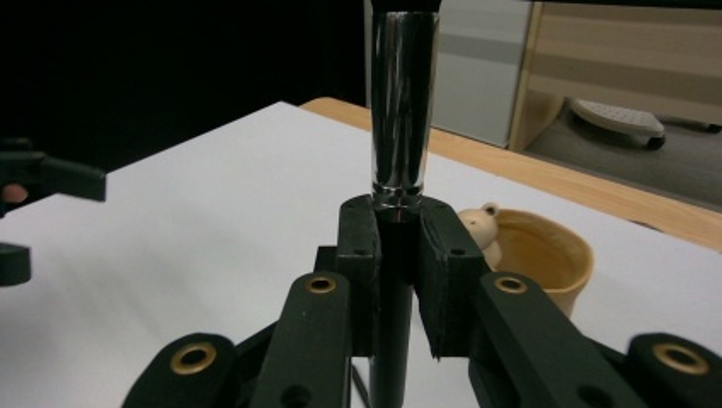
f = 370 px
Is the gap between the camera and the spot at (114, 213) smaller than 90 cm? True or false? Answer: true
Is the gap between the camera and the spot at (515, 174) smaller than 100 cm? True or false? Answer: true
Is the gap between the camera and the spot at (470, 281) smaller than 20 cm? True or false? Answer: true
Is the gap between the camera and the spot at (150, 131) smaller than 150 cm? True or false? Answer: true
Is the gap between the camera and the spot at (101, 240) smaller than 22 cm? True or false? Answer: false
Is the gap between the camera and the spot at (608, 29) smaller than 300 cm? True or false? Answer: true
